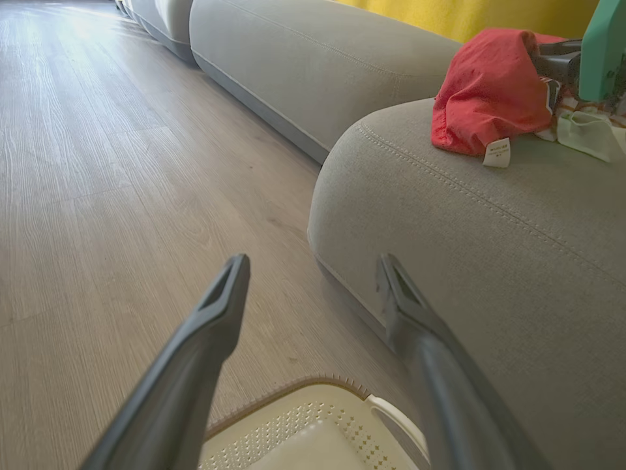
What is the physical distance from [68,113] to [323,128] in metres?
0.892

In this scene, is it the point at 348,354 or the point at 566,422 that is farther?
the point at 348,354

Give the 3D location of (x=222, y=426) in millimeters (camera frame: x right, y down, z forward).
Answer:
(-86, 183, 307)

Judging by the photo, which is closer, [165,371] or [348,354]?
[165,371]

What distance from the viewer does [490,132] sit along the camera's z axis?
31.5cm

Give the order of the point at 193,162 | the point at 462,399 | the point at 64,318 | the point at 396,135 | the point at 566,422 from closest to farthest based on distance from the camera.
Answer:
the point at 462,399, the point at 566,422, the point at 396,135, the point at 64,318, the point at 193,162

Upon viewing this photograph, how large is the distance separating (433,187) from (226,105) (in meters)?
1.119

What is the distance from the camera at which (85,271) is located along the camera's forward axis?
59.9 cm

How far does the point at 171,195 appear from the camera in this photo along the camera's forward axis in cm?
79.4

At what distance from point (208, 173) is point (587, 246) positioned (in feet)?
2.730

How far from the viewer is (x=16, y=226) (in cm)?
66.0

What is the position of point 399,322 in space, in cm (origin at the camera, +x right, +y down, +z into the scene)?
(2.3, 2.3, 8.5)

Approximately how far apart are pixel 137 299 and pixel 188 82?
1.172 metres

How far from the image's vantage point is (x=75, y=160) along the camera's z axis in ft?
2.817

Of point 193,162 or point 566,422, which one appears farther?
point 193,162

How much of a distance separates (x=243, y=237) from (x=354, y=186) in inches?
14.35

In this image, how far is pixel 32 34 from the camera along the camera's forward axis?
5.481 ft

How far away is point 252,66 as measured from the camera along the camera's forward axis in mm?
1009

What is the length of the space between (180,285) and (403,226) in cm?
43.3

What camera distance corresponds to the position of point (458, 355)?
73 millimetres

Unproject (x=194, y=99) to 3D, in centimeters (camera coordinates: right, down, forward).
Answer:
(-47.6, -54.4, 126.1)

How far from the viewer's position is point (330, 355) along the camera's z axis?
1.757 feet

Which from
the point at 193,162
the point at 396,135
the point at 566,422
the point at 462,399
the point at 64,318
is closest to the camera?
the point at 462,399
